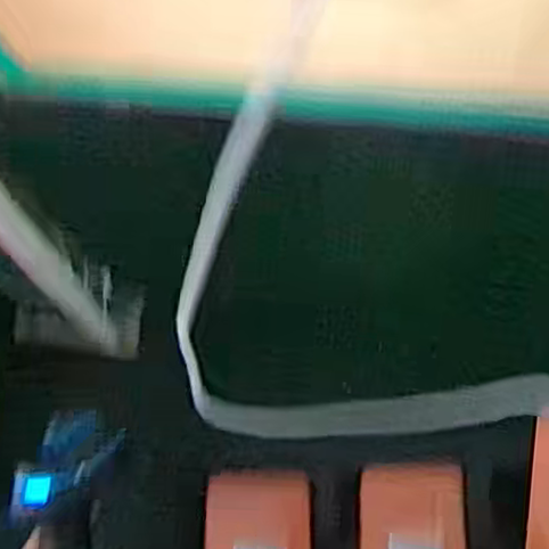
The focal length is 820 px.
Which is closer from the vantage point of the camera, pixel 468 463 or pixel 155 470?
pixel 468 463

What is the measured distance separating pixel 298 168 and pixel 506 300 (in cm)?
18.1

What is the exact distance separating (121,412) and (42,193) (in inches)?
7.40

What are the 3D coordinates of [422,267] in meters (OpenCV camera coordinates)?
(0.109, -0.005, 0.602)

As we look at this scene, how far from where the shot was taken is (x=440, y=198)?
59.1 centimetres

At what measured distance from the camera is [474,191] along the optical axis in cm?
58.7

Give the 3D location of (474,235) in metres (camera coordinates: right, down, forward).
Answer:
(0.146, -0.028, 0.594)

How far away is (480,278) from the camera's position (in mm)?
598

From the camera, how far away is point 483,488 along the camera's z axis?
59.8 cm

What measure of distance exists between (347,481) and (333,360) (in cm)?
9.5

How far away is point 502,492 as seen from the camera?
1.942ft

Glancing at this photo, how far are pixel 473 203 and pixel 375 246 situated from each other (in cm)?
7.7

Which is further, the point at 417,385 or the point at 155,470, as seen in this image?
the point at 155,470

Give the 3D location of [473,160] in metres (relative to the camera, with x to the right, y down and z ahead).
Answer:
(0.142, -0.081, 0.584)

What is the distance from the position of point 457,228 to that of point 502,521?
21.9cm

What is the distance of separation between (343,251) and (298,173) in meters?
0.065

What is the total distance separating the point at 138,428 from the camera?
0.679m

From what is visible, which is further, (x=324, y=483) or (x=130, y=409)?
(x=130, y=409)

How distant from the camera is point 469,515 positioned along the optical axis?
1.960 feet

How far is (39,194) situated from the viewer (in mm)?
629

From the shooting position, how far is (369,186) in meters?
0.592
